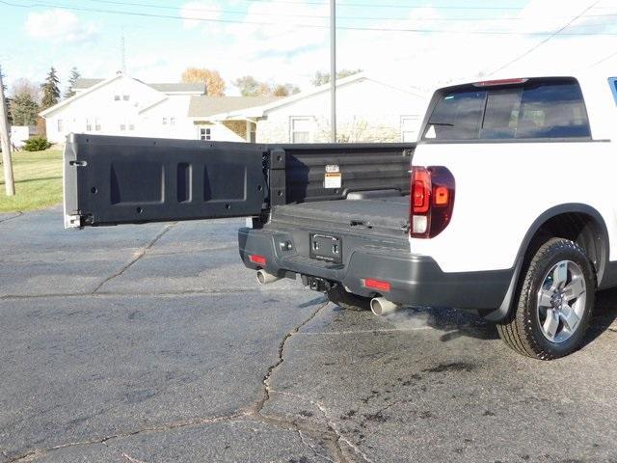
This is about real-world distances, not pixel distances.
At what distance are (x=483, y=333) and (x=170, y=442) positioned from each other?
2.85 metres

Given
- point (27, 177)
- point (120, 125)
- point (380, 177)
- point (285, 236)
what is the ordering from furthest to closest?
point (120, 125) → point (27, 177) → point (380, 177) → point (285, 236)

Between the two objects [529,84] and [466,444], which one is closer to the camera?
[466,444]

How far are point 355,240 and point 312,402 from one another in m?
1.12

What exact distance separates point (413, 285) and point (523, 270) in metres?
0.89

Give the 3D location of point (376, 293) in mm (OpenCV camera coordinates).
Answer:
(438, 401, 4484)

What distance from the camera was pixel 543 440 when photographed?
367cm

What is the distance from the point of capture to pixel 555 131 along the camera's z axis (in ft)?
15.8

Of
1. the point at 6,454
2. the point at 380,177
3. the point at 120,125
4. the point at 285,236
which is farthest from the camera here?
the point at 120,125

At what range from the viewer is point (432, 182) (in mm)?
4129

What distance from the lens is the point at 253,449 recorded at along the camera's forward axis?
362cm

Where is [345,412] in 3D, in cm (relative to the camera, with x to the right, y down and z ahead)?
(22, 106, 408)

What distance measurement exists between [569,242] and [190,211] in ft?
8.64

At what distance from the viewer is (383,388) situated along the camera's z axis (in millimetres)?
4453

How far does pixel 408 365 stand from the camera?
488 cm

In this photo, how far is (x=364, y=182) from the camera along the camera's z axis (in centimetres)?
608

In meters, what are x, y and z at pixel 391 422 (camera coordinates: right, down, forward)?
(0.47, 1.08, 3.94)

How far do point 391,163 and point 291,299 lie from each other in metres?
1.72

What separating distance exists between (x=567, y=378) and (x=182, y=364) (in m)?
2.63

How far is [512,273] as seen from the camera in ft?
14.4

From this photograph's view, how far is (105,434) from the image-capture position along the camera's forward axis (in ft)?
12.6

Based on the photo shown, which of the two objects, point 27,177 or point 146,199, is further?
point 27,177
